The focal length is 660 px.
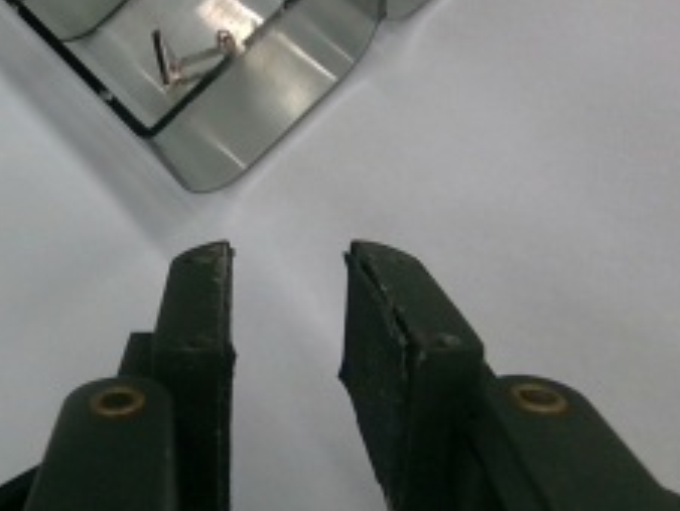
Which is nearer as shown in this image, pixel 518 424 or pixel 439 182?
pixel 518 424

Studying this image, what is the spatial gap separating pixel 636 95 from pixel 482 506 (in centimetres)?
11.9

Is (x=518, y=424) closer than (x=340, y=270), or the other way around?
(x=518, y=424)

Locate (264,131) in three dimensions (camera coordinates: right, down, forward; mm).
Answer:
(-18, -28, 151)

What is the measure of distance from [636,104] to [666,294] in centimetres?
4.4

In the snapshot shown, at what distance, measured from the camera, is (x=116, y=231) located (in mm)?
159

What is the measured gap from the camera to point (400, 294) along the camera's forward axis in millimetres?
88

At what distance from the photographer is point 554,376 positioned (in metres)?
0.144

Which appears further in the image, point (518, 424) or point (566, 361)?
point (566, 361)

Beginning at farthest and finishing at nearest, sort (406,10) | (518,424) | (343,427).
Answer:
(406,10)
(343,427)
(518,424)

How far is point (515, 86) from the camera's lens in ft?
0.533

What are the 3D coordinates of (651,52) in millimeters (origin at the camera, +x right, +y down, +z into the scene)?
(71, -46, 163)

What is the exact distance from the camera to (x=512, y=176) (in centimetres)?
15.6

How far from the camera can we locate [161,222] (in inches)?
6.24

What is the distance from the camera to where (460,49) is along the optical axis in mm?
166

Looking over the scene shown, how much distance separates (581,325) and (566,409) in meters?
0.077

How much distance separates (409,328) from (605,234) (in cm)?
8.8

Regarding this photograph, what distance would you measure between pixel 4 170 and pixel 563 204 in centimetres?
13.9

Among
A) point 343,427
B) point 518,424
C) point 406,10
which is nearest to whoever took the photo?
point 518,424

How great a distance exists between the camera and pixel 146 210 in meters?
0.160

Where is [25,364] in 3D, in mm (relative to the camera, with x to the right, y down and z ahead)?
(-77, 27, 151)

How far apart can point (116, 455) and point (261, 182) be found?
4.20 inches

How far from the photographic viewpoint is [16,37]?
0.174 metres
